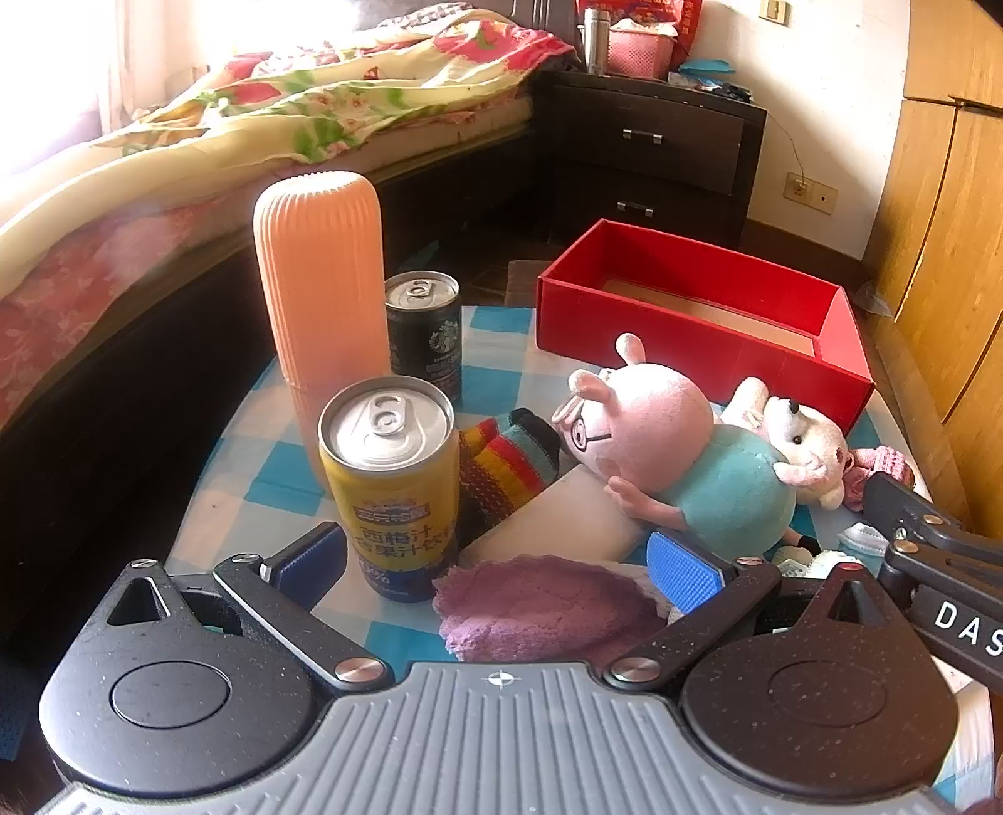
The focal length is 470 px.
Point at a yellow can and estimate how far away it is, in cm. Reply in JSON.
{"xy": [388, 437], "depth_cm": 16.7}
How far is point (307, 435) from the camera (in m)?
0.231
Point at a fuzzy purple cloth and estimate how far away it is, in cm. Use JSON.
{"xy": [520, 609], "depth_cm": 20.0}
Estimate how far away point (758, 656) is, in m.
0.057
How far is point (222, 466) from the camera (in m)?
0.288
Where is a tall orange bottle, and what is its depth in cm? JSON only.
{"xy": [318, 236], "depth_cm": 16.1}
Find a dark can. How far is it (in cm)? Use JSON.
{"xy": [423, 301], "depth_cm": 27.7}
